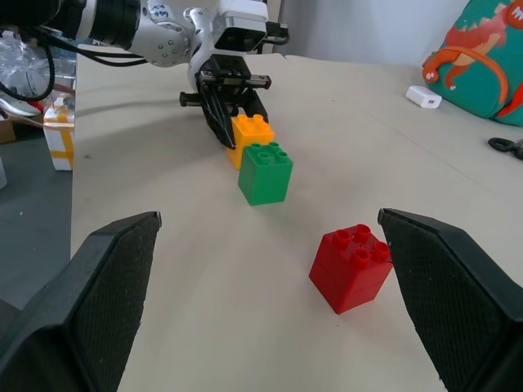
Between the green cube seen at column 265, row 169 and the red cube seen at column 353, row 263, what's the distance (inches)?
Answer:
4.0
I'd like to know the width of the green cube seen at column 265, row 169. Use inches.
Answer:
1.6
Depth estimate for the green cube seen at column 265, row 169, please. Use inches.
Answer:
9.8
